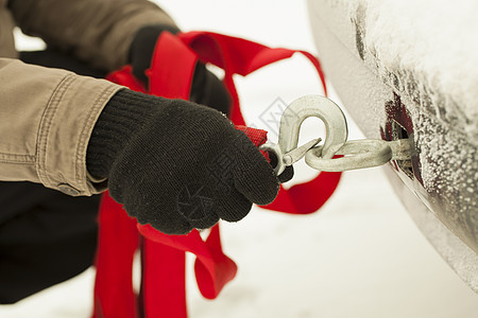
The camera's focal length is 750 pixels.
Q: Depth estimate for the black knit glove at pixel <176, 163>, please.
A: 56.7cm
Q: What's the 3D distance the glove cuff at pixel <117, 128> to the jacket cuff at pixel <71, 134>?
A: 3.9cm
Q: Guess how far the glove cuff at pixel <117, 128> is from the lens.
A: 59.3cm
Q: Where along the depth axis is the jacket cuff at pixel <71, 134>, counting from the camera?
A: 60.1cm
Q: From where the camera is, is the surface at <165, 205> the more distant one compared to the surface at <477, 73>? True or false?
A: true
